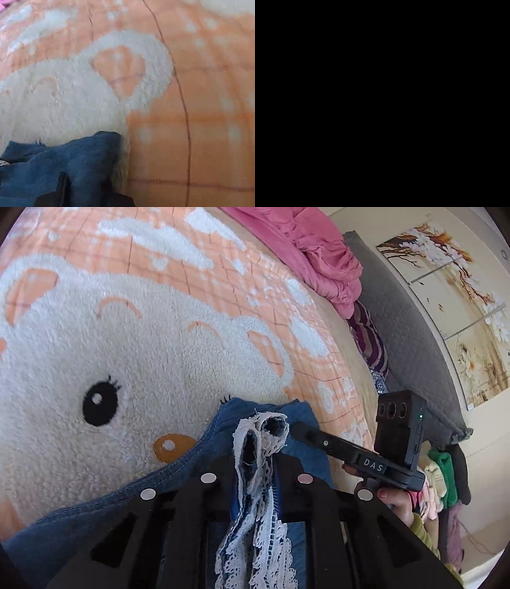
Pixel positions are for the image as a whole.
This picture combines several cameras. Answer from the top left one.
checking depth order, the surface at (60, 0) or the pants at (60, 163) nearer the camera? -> The pants at (60, 163)
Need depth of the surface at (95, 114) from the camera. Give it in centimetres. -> 16.8 centimetres
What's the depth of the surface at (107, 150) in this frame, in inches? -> 4.7 inches
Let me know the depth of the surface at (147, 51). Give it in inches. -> 7.0 inches
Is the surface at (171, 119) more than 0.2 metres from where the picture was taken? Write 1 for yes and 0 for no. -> 0
